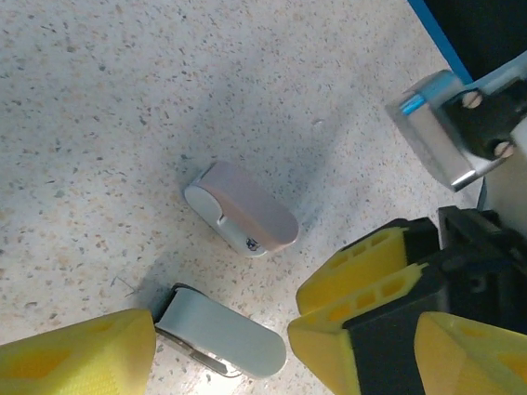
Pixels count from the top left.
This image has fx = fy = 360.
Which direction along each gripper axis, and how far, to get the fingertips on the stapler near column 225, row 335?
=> left: 0.028m, down: 0.066m and forward: 0.057m
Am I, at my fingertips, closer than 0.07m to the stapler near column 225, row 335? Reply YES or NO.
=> NO
